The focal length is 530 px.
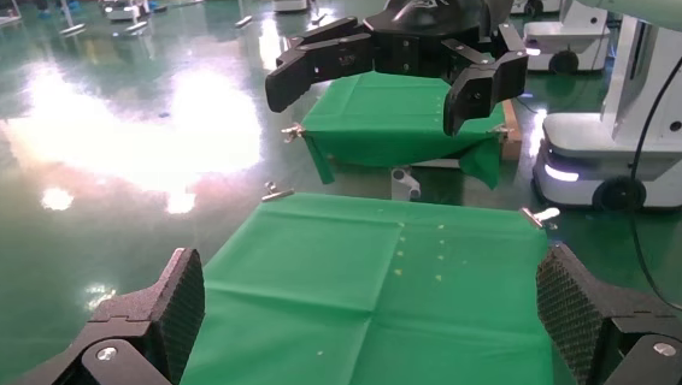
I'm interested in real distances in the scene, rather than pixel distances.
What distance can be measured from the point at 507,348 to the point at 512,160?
7.185 ft

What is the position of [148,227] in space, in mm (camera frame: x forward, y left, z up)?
(2379, 879, -164)

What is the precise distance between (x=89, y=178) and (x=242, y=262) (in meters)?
2.22

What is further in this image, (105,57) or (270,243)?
(105,57)

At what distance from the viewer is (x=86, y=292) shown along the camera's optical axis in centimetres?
198.8

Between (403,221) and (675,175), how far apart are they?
5.376 feet

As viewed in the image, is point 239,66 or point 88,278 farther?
point 239,66

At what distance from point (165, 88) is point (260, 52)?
117.8cm

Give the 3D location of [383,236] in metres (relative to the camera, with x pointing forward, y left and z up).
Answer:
(1.004, -0.081, -0.086)

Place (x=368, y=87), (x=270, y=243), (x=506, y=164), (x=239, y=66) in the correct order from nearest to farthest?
(x=270, y=243), (x=368, y=87), (x=506, y=164), (x=239, y=66)

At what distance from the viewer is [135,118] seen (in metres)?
3.54

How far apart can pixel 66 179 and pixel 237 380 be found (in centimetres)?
249.4

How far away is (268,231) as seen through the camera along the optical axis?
1.02 m

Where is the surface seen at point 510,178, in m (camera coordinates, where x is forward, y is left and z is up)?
(2.617, -0.836, 0.065)

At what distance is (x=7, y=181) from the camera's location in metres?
2.79

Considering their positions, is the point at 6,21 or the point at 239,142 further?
the point at 6,21

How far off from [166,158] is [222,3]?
461.6 centimetres

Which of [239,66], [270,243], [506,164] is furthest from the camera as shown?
[239,66]

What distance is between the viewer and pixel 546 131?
2.25m

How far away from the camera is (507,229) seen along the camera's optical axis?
1.02 m

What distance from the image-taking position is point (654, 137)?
6.843 feet

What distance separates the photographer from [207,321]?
798mm

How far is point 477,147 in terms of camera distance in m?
1.50
